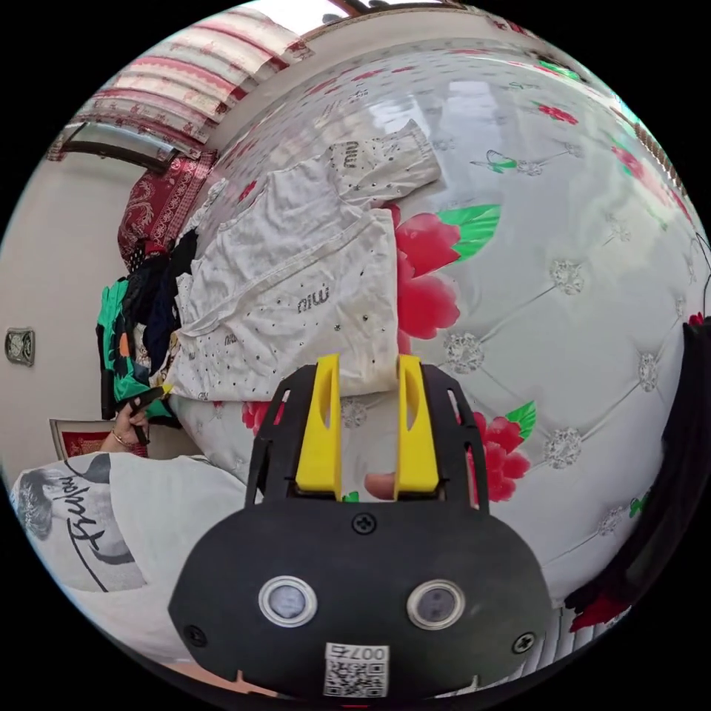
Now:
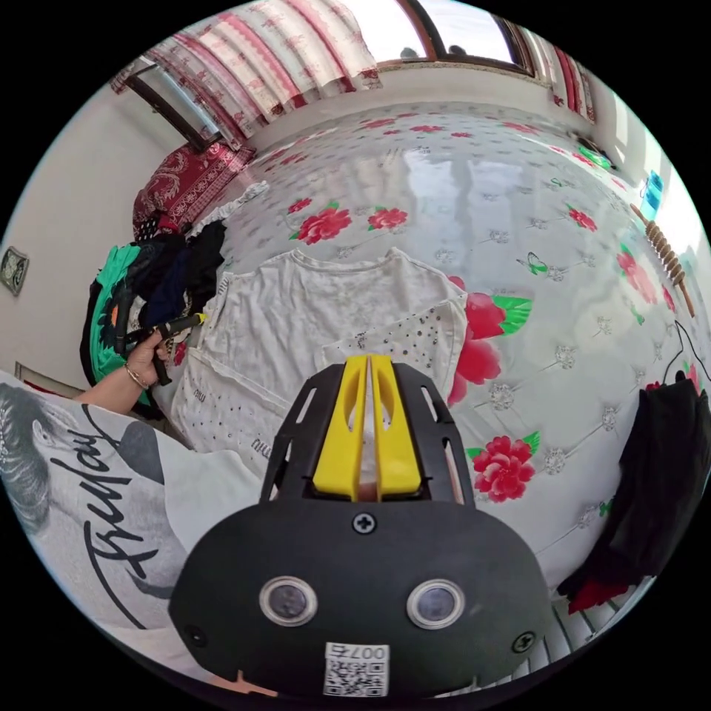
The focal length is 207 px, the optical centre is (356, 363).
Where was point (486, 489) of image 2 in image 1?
hidden
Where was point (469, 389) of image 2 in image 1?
[415, 349]
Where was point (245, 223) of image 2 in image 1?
[210, 225]
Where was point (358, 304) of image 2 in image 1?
[289, 273]
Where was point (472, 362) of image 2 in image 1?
[415, 309]
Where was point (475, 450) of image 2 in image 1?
hidden
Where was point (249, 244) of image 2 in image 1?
[212, 245]
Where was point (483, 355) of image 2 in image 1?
[431, 295]
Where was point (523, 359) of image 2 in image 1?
[496, 290]
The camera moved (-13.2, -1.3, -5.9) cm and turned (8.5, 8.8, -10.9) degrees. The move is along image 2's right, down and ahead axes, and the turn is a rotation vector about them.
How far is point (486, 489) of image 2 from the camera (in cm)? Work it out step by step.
In image 1: hidden, so can't triangulate
Depth by eye ≈ 21.3 cm
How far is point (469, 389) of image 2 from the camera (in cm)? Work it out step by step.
In image 1: (415, 349)
Lens distortion: too large to triangulate
Depth by eye ≈ 26.2 cm
